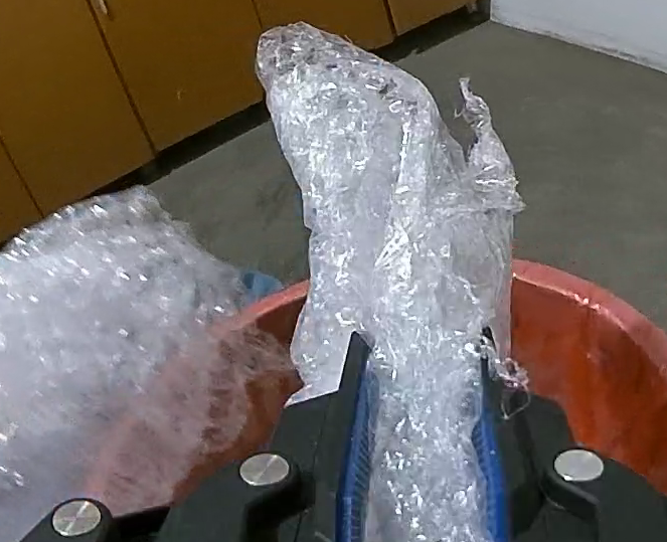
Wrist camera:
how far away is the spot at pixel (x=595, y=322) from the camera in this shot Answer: 0.9 ft
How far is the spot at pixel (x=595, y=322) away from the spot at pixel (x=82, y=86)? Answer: 5.1 ft
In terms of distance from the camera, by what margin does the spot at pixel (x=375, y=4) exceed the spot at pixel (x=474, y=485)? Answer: 5.3 ft
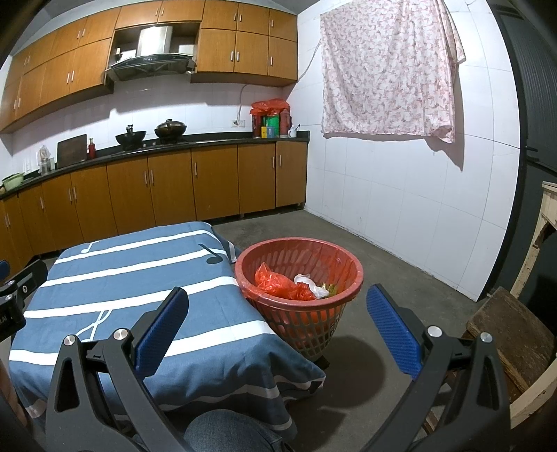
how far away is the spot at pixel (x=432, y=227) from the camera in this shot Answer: 3.7 ft
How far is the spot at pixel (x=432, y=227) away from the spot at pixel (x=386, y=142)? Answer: 2.2 ft
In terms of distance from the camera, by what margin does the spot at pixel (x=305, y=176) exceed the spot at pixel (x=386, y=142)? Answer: 3.1 ft
